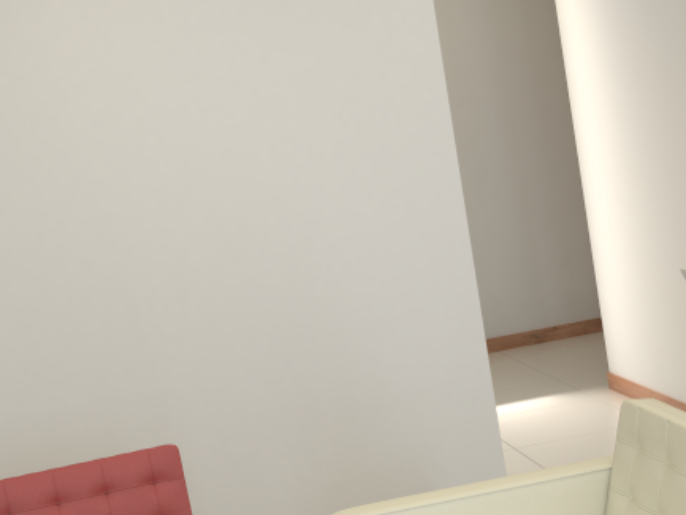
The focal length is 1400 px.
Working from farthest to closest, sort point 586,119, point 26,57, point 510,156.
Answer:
point 510,156 → point 586,119 → point 26,57

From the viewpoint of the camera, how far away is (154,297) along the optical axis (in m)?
5.77

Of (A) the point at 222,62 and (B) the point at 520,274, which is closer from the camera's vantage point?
(A) the point at 222,62

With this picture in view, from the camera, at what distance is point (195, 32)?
5.72 metres

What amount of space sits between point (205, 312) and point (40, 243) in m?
0.74

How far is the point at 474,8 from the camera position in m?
9.47

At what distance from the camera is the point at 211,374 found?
19.2 feet

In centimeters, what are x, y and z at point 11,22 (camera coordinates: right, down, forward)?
(-134, -95, 557)

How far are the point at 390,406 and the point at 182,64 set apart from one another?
1.69m

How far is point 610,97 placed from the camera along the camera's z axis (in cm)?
732

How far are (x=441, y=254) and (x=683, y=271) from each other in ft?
3.44

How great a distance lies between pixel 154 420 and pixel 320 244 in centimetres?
101

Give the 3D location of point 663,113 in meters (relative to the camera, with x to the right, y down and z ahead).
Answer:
(1.49, -0.68, 6.73)

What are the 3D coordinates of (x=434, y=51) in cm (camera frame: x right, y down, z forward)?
(38, -86, 592)

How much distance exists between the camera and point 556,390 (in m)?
8.23

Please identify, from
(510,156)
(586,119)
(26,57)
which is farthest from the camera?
(510,156)

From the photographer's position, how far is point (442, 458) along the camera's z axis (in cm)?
606

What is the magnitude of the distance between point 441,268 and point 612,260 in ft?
6.57

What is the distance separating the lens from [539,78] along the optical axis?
959 centimetres

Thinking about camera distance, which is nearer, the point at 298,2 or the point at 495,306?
the point at 298,2

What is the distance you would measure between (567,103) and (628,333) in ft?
8.02

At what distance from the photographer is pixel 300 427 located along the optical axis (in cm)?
593

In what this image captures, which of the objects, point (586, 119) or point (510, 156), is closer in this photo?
point (586, 119)
